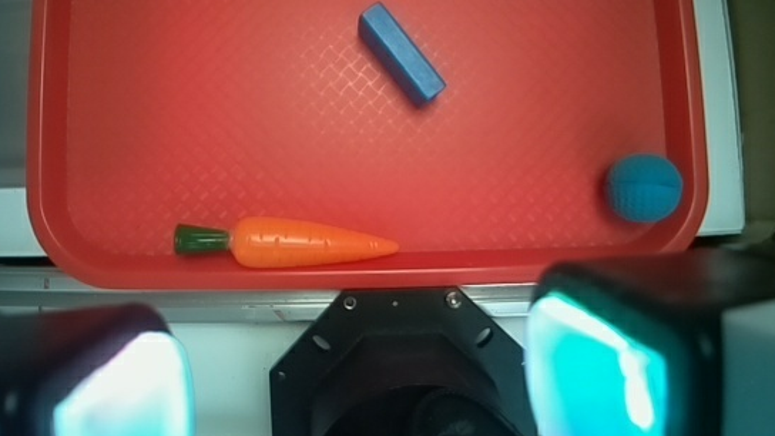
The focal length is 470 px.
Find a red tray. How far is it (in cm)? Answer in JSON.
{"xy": [356, 260], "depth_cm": 27.7}
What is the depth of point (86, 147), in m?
0.29
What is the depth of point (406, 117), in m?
0.30
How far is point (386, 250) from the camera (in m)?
0.28
